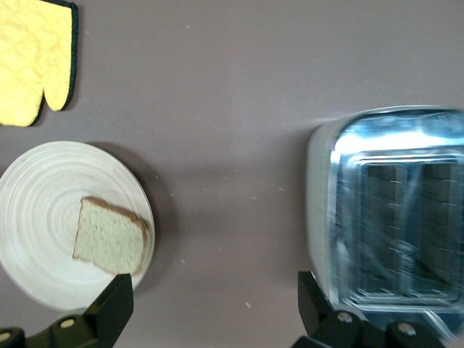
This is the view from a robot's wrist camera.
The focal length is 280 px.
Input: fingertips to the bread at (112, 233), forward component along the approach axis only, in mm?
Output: 317mm
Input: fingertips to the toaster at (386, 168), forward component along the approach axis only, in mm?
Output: 134mm
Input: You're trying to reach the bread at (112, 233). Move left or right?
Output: Left
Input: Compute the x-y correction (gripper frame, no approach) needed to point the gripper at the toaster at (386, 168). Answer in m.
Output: Right: 0.172m, then up: 0.051m
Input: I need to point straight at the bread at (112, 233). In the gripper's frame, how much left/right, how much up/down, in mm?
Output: Left: 198mm, then down: 79mm
